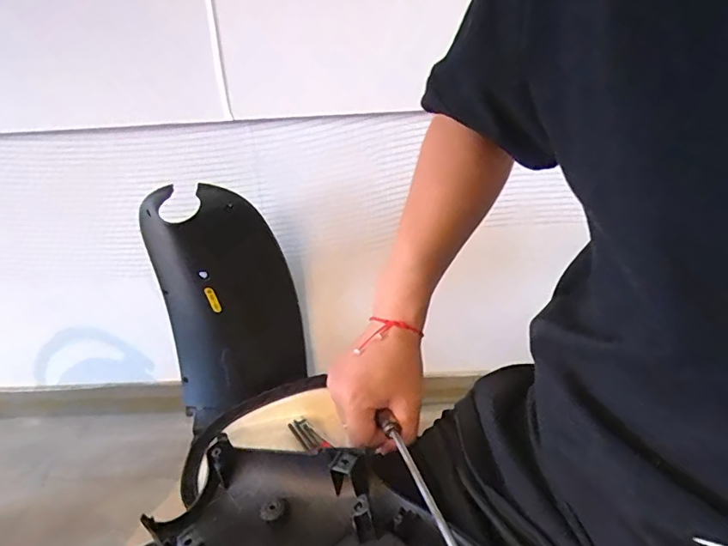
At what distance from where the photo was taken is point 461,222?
43.6 cm

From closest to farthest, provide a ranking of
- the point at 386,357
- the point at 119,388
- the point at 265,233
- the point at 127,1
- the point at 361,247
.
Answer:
the point at 386,357, the point at 127,1, the point at 265,233, the point at 361,247, the point at 119,388

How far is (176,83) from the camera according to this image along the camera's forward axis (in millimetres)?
895

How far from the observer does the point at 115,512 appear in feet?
2.983

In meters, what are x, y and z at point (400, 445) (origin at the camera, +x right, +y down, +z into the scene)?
(0.029, 0.135, 0.380)

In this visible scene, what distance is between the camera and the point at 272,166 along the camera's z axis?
3.316 ft

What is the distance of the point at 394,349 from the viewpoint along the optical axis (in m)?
0.414

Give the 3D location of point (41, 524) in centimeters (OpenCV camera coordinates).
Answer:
(-60.2, 46.9, 90.4)

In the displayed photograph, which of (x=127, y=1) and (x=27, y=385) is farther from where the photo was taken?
(x=27, y=385)

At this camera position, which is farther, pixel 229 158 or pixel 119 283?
pixel 119 283

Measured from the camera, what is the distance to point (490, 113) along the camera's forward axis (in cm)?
35.1

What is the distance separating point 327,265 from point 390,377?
0.673 m

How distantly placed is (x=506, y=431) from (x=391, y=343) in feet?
0.385

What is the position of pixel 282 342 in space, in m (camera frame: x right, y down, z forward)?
(-0.192, 0.164, 1.147)

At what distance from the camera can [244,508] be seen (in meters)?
0.354

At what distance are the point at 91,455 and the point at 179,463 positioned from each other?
219mm

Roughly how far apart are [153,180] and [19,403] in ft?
2.273

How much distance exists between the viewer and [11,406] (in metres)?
1.195

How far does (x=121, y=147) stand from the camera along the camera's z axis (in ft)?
3.019

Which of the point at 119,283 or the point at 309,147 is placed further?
the point at 119,283

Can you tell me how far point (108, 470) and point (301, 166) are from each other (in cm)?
78.7

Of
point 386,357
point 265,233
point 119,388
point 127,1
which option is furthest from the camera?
point 119,388

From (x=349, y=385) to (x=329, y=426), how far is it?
68.8 centimetres
